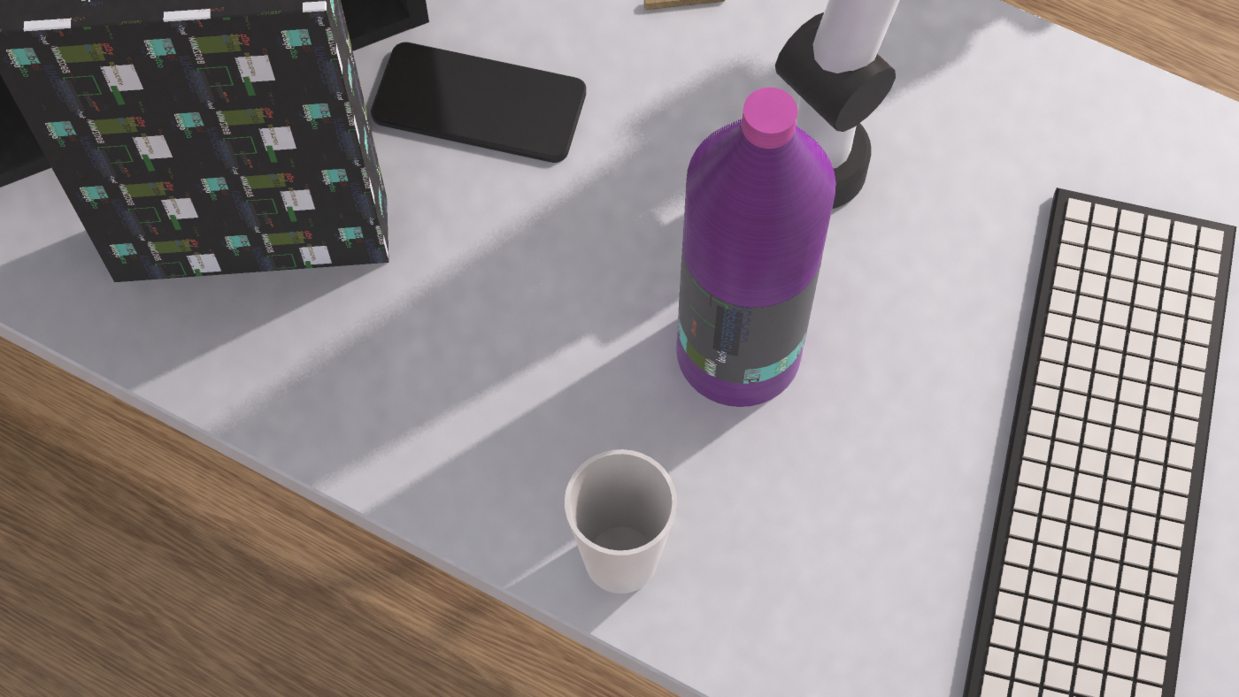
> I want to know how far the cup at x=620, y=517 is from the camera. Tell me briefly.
The scene depth at the cup at x=620, y=517 is 1.23 m.
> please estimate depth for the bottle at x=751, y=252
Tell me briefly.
The bottle at x=751, y=252 is at a depth of 1.08 m.
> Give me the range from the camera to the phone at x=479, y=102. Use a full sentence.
The z-distance from the camera to the phone at x=479, y=102 is 1.38 m.
